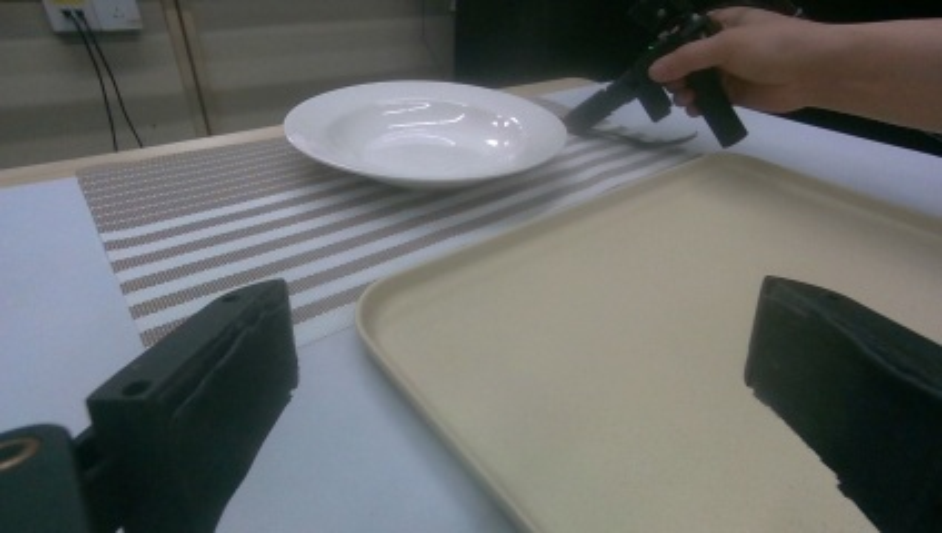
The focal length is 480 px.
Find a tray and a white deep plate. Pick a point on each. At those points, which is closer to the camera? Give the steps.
Tray: pixel (558, 338), depth ≈ 22.7 cm
White deep plate: pixel (416, 134), depth ≈ 42.0 cm
Comparison: 22.7 < 42.0
Answer: tray
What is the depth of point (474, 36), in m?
1.498
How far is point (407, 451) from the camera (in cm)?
17.7
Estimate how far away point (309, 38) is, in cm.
143.9
